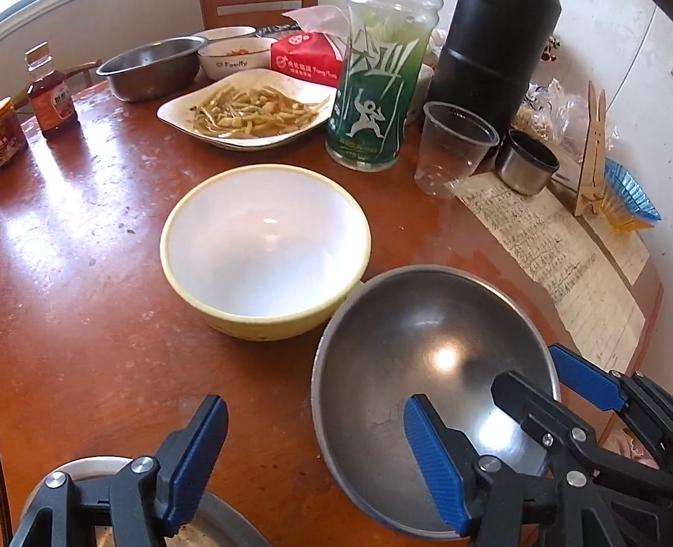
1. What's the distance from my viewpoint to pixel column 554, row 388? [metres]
0.120 metres.
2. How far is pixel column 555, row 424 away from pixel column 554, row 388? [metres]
0.033 metres.
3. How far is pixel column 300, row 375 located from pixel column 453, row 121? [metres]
0.246 metres.
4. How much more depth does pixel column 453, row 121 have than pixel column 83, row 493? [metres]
0.202 metres.
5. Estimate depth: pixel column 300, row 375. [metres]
0.170 metres.
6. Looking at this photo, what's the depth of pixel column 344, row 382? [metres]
0.124 metres.
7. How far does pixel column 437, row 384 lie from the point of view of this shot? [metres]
0.146 metres.
